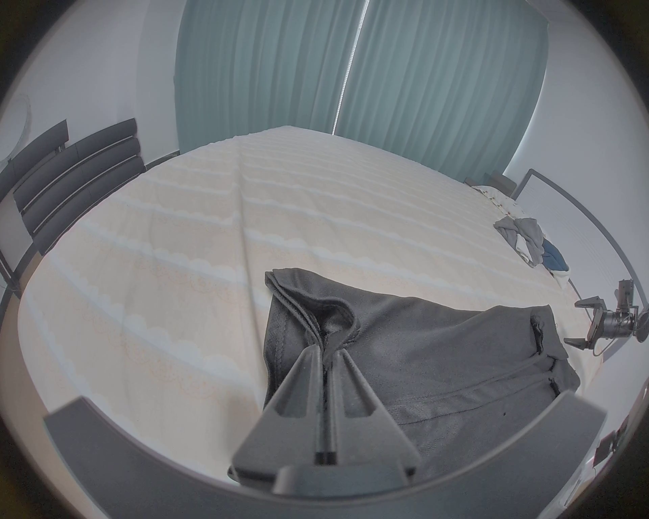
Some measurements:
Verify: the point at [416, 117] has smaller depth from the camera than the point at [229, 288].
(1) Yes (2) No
2
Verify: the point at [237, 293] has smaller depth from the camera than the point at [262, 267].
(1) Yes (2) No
1
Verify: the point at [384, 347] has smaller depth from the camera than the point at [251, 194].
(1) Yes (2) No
1
